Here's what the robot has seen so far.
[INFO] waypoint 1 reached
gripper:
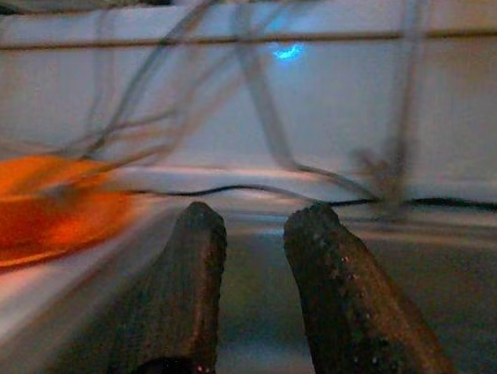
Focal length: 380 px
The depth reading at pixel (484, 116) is 0.409 m.
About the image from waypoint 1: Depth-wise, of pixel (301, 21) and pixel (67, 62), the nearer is pixel (301, 21).
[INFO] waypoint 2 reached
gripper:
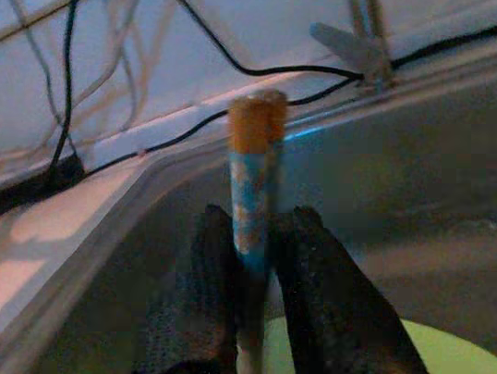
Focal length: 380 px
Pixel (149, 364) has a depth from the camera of 0.056 m.
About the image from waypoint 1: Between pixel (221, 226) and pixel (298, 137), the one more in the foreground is pixel (221, 226).
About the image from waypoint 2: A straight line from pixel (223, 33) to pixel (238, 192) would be 0.371 m long.
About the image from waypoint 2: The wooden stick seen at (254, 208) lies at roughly 0.074 m from the camera.
